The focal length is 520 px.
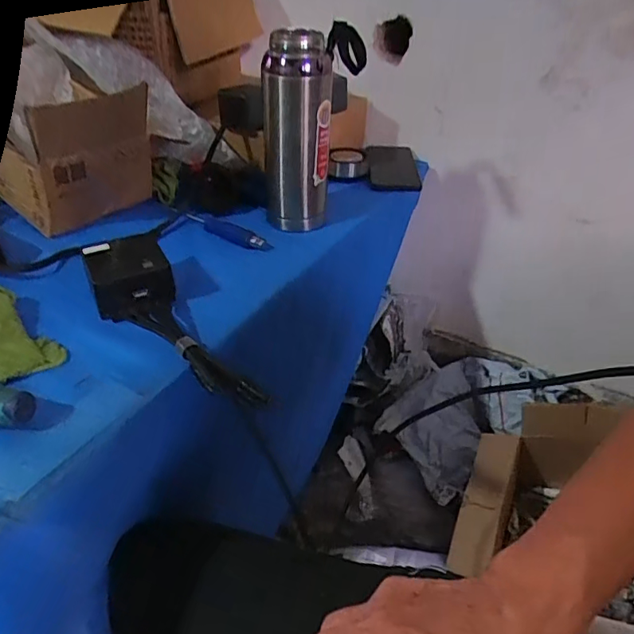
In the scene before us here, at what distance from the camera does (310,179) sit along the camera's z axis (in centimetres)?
62.5

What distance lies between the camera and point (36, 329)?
0.49 m

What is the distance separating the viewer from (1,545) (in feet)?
1.09

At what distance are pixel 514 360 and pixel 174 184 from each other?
67.6 cm

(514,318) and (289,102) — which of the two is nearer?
(289,102)

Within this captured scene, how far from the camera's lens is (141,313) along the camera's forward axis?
0.50 m

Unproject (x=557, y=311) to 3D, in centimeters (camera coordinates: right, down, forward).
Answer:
(47.9, -1.2, 102.4)

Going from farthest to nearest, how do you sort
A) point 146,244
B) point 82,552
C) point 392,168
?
point 392,168 > point 146,244 > point 82,552

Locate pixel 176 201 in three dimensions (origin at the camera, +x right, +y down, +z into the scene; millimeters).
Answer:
(-190, -156, 698)

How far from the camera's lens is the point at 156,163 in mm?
722

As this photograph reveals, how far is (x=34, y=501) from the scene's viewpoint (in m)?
0.35

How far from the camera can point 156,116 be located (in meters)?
0.72

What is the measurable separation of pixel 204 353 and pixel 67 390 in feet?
0.38

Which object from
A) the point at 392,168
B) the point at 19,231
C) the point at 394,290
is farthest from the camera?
the point at 394,290

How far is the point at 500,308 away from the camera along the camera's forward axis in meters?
1.04

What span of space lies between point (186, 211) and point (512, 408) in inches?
26.07

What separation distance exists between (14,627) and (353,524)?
679mm

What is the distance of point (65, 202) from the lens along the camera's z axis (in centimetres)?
61.3

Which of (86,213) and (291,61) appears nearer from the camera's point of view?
(291,61)

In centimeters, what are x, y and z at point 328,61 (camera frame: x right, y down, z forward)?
(1.3, -27.7, 55.9)

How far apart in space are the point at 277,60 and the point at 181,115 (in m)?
0.22

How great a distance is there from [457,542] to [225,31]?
987 millimetres
